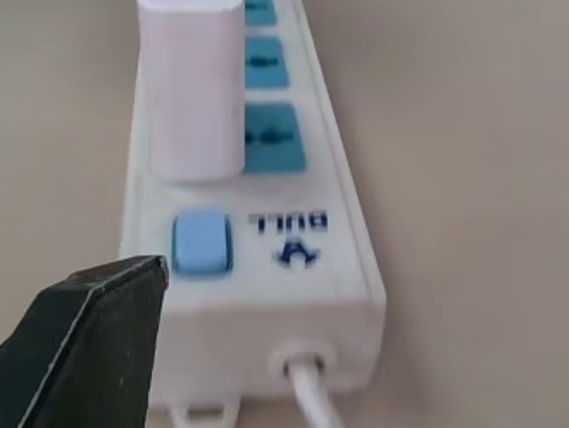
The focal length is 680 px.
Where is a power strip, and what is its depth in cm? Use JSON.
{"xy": [276, 278], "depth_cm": 15.3}
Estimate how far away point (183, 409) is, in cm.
16.3
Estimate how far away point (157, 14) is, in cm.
14.3
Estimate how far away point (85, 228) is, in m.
0.212
